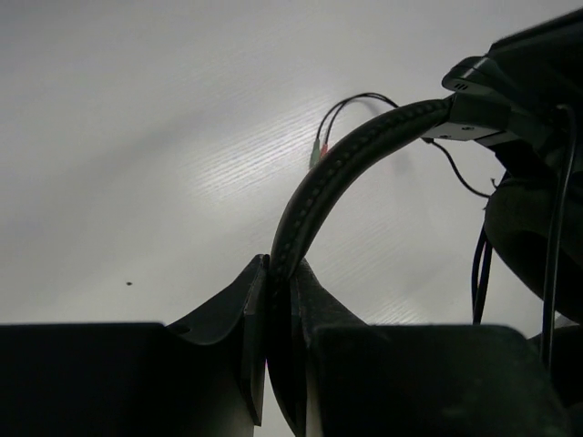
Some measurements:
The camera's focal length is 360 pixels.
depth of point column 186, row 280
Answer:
0.356 m.
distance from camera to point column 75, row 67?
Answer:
0.360 m.
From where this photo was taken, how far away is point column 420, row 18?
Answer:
0.456 m.
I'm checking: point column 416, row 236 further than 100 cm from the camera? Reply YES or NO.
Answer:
NO.
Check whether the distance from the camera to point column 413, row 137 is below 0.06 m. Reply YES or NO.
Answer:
NO.
